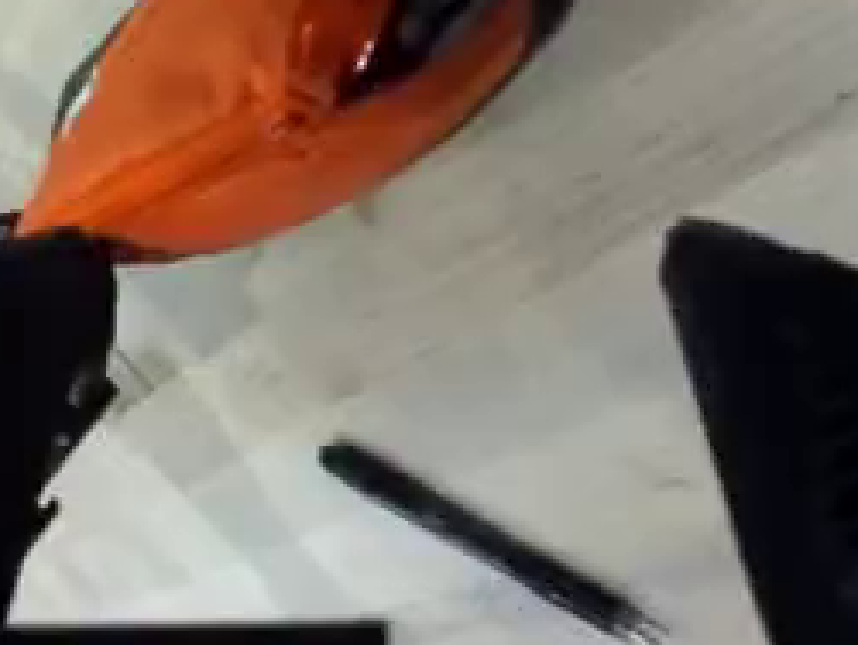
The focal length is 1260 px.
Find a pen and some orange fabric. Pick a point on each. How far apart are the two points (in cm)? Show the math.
Pen: at (348, 461), depth: about 49.2 cm
Orange fabric: at (211, 149), depth: about 29.0 cm
Difference in the image plane: about 12.3 cm
Depth difference = 49.2 - 29.0 = 20.2 cm
Total distance = sqrt(difference in the image plane^2 + depth difference^2) = sqrt(12.3^2 + 20.2^2) = 23.7 cm
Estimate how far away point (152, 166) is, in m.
0.302
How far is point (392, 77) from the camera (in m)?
0.273
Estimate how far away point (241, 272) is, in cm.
47.8
